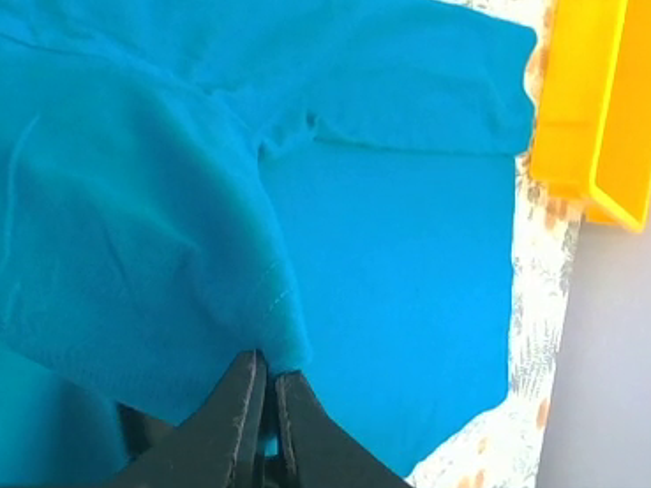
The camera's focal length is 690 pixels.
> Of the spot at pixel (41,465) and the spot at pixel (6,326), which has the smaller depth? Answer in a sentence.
Out of the spot at pixel (41,465) and the spot at pixel (6,326), closest to the camera is the spot at pixel (6,326).
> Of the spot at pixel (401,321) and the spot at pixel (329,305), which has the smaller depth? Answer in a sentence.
Out of the spot at pixel (401,321) and the spot at pixel (329,305), closest to the camera is the spot at pixel (329,305).
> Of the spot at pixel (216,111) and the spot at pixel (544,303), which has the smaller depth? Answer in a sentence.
Out of the spot at pixel (216,111) and the spot at pixel (544,303), closest to the camera is the spot at pixel (216,111).
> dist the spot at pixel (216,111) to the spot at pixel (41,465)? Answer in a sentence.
The direct distance between the spot at pixel (216,111) and the spot at pixel (41,465) works out to 0.165 metres.
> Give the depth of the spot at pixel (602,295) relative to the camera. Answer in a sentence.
The spot at pixel (602,295) has a depth from the camera of 0.849 metres.
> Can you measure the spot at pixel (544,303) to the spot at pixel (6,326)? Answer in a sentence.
The estimated distance from the spot at pixel (6,326) to the spot at pixel (544,303) is 0.667 metres.
